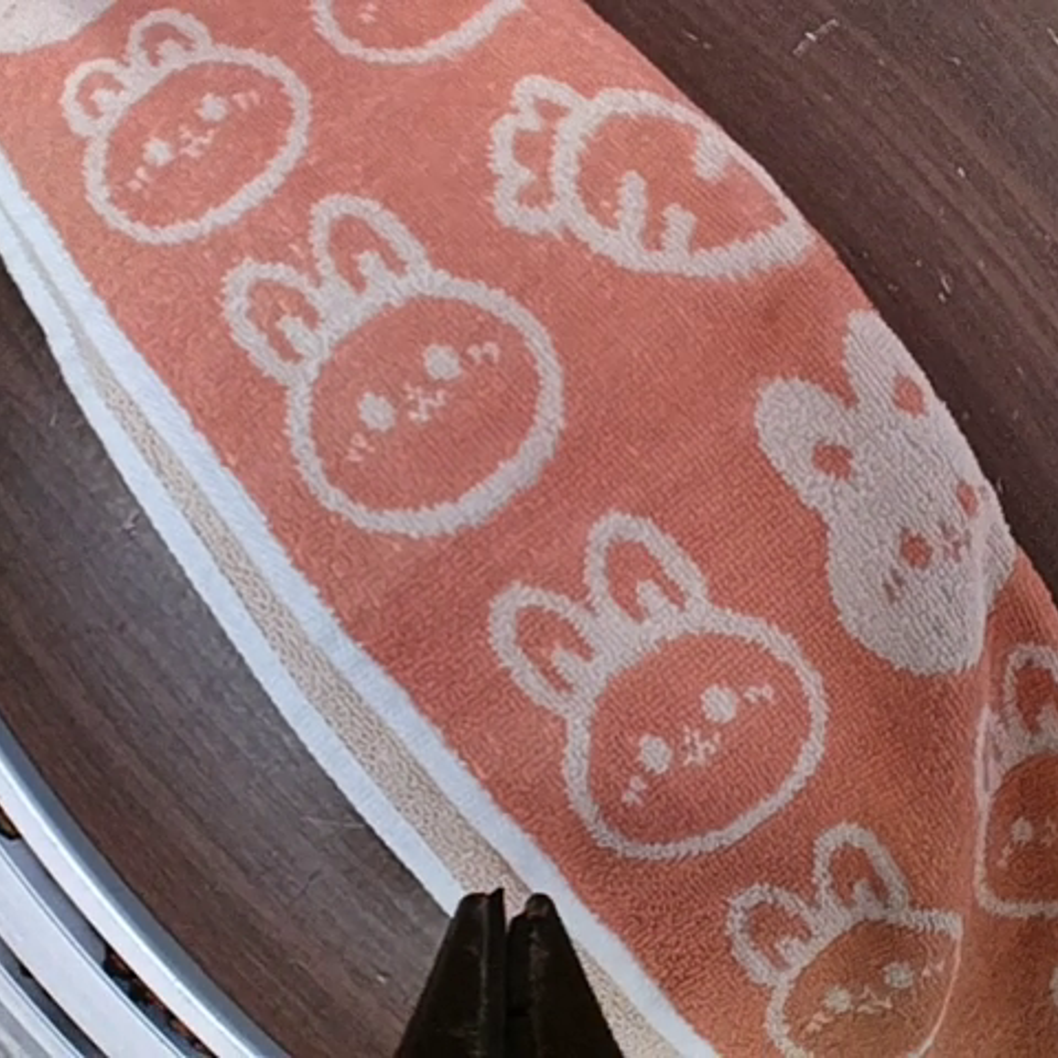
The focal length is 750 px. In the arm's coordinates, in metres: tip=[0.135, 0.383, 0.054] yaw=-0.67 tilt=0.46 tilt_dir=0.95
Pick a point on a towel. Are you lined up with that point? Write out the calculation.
Towel: pixel (560, 486)
Going straight down, the gripper lands at: (508, 924)
Error right in the image ≈ 0.009 m
Error up in the image ≈ 0.062 m
Image right, in the arm's axes = (cos(yaw), sin(yaw)) = (cos(-0.67), sin(-0.67)) = (0.784, -0.621)
Image up, in the arm's axes = (-sin(yaw), cos(yaw)) = (0.621, 0.784)
Move = error right × image right + error up × image up = 0.009 × (0.784, -0.621) + 0.062 × (0.621, 0.784) = (0.046, 0.043) m
Target = tip + move = (0.135, 0.383) + (0.046, 0.043) = (0.181, 0.426) m
Distance to move = √(0.046² + 0.043²) = 0.063 m
Lined up (within 0.02 m)? 0.063 ≥ 0.02, so no
